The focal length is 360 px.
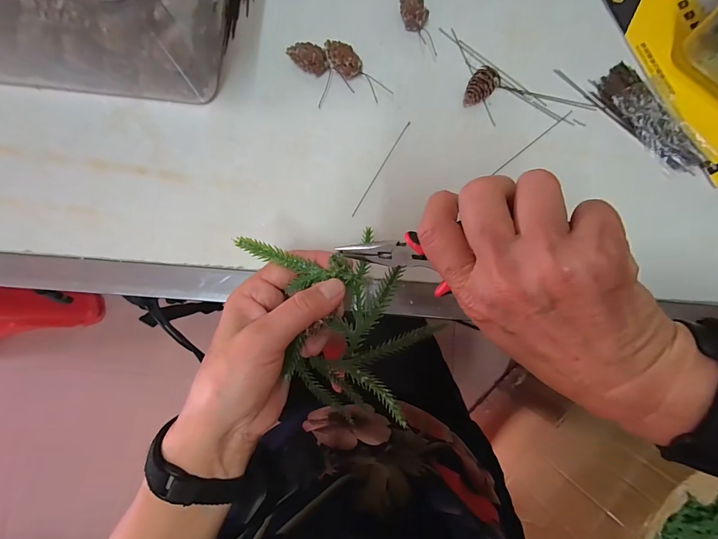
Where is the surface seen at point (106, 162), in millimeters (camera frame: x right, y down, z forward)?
(-226, -96, 325)

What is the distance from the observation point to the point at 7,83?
0.320 m

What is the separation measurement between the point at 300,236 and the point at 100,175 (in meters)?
0.188

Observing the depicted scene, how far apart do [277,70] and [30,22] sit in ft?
0.561

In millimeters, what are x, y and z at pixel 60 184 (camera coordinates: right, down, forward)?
(-266, -76, 324)

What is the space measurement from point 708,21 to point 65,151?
21.99 inches

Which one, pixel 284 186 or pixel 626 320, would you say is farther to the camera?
pixel 284 186

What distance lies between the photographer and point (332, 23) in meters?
0.337

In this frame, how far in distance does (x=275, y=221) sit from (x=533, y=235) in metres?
0.219

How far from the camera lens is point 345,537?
253 mm

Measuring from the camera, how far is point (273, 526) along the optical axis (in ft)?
0.883

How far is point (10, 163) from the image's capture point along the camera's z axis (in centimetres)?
32.6

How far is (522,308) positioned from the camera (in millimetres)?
165

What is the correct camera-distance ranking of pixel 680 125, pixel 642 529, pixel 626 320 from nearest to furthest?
pixel 626 320 < pixel 680 125 < pixel 642 529

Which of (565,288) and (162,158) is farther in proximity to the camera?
(162,158)

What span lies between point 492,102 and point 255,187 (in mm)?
228

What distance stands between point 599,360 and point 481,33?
31.6cm

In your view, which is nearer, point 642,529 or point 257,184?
point 257,184

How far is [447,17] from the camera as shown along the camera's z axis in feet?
1.104

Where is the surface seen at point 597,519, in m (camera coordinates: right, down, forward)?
(0.402, 0.419, 0.610)

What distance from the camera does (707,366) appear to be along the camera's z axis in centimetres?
14.4

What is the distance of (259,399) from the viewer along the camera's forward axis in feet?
0.690

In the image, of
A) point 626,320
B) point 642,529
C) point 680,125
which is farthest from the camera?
point 642,529
